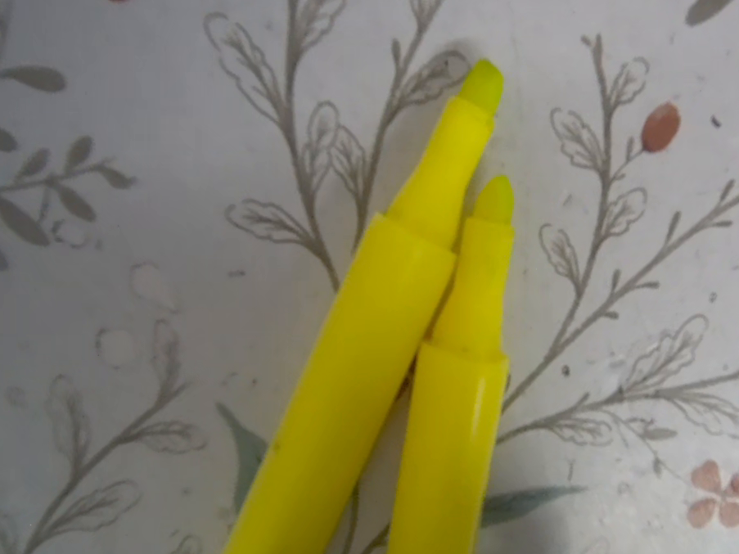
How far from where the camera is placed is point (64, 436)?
4.05 inches

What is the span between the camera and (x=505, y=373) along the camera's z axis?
0.270 ft

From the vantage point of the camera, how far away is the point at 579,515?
9.0 centimetres

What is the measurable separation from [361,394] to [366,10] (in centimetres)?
5.5

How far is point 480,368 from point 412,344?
0.44 inches

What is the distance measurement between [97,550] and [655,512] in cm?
9.8

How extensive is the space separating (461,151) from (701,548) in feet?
0.260

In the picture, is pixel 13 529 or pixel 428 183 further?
pixel 13 529

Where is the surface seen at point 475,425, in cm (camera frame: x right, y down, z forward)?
(1.6, 2.1, 8.0)

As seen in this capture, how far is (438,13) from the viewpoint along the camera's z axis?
3.42 inches

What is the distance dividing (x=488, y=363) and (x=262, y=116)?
0.163ft

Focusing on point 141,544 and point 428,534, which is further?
point 141,544

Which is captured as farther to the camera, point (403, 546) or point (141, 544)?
point (141, 544)

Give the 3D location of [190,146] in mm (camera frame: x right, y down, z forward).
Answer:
(-26, -18, 95)

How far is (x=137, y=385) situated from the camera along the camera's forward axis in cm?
10.0

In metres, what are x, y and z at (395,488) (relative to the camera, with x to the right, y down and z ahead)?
(0.005, 0.035, 0.095)

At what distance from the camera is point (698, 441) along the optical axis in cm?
8.6

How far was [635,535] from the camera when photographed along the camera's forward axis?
8.9 centimetres

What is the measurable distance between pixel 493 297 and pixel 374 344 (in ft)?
0.064

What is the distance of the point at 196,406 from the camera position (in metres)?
0.099

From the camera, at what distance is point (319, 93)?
0.091 meters
